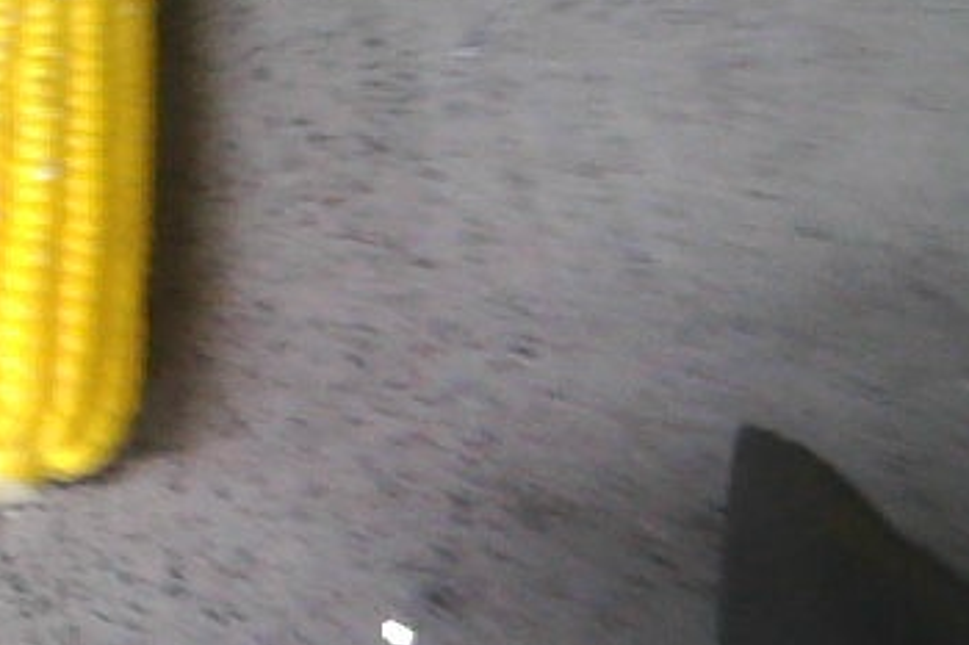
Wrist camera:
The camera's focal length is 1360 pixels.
Which direction, left or right, aligns the end effector with the corn near (17, 112)?
Answer: left
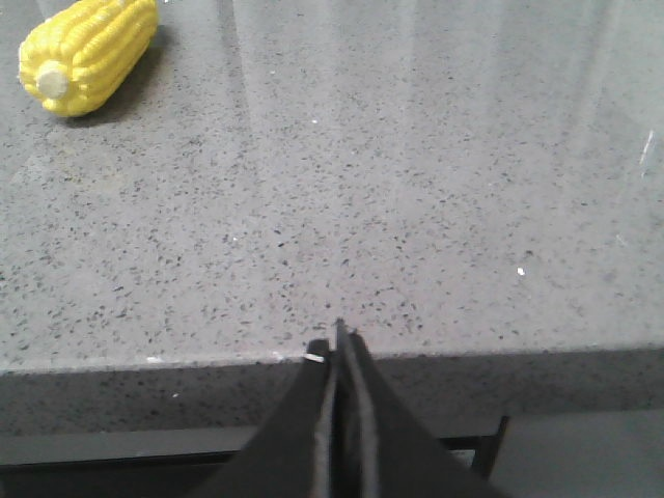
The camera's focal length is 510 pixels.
Which direction, left or right, aligns the end effector with the corn near (88, 54)?
Answer: left
